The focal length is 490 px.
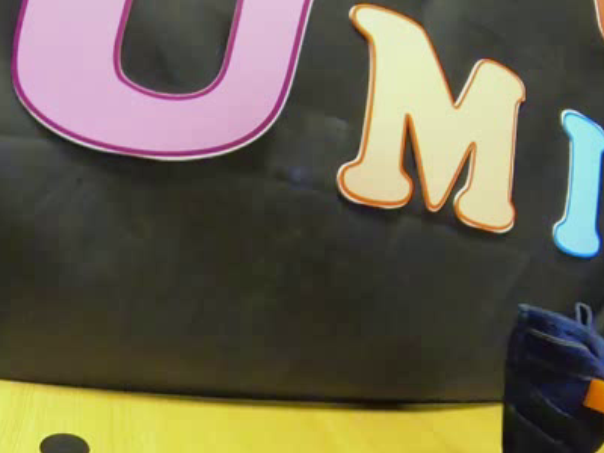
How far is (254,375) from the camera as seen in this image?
602mm

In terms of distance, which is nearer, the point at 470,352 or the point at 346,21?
the point at 346,21

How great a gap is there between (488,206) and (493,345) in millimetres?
283

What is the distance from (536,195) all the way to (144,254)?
599 mm

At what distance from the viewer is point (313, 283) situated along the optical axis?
1.911ft

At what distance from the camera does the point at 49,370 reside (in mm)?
506

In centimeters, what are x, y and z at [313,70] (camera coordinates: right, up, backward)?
(2.3, 20.1, -52.7)

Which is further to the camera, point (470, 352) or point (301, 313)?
point (470, 352)

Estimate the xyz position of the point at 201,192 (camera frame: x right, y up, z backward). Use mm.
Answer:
(-103, 41, -500)

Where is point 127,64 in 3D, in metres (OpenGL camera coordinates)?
(-0.159, 0.194, -0.444)

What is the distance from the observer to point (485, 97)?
2.105 ft

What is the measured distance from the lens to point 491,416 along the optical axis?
79.7cm

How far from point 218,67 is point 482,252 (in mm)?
456

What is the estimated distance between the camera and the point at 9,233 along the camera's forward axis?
0.441 meters

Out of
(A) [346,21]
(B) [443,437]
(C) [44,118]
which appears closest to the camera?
(C) [44,118]

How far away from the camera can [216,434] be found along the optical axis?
0.528 m

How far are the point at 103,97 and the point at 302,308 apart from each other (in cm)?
35.9

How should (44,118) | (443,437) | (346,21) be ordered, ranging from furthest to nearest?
(443,437) > (346,21) > (44,118)

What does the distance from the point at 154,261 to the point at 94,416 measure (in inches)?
8.81

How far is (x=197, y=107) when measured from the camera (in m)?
0.473

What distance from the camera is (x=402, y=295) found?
0.643 m

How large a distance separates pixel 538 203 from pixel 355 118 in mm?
366

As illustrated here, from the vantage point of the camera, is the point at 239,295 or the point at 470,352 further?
the point at 470,352
